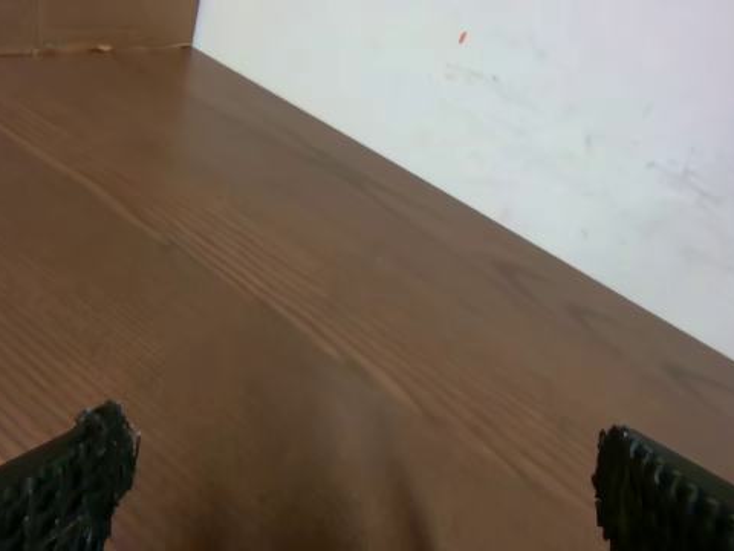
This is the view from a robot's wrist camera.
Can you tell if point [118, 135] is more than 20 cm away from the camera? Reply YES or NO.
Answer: YES.
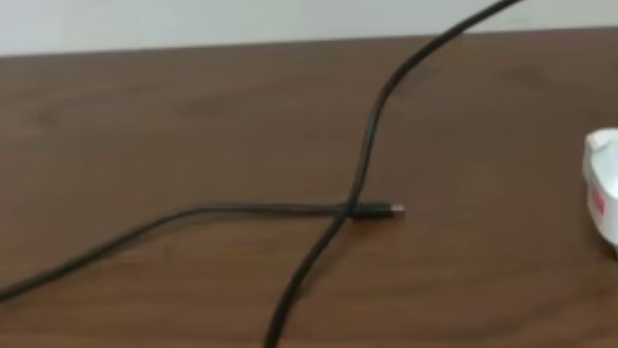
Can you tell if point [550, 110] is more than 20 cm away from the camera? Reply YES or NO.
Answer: YES.
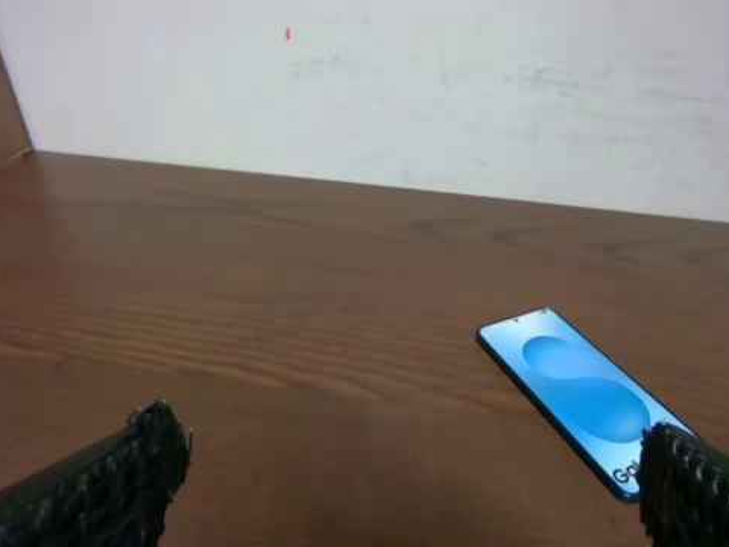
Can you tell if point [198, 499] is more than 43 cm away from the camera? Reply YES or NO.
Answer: NO.
